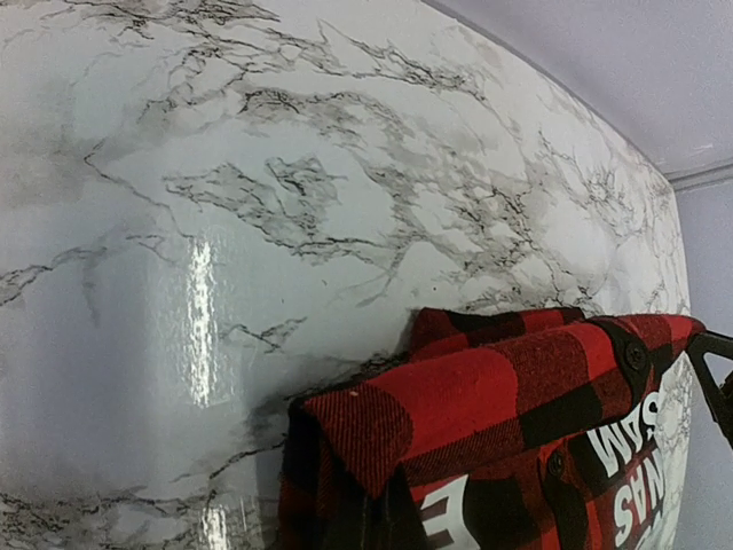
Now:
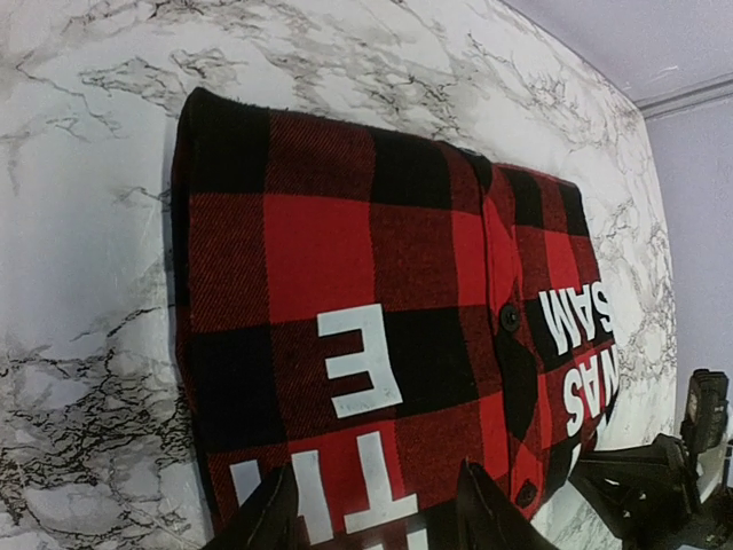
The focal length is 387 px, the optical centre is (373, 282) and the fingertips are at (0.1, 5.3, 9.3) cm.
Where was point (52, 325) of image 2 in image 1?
[148, 468]
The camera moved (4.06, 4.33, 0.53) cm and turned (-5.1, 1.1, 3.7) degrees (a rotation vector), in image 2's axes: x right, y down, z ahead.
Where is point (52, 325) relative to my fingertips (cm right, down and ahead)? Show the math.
Match in image 1: (148, 468)
Lens distortion: too large to triangulate
Depth by eye ~ 10.6 cm
Right of the camera ~ -11.7 cm
Down from the camera ~ 1.6 cm
From the fingertips = (right, down, depth) - fingertips = (-11.7, 1.6, 10.6) - (0.1, 5.3, 9.3) = (-11.8, -3.7, 1.3) cm
Between the fingers? no
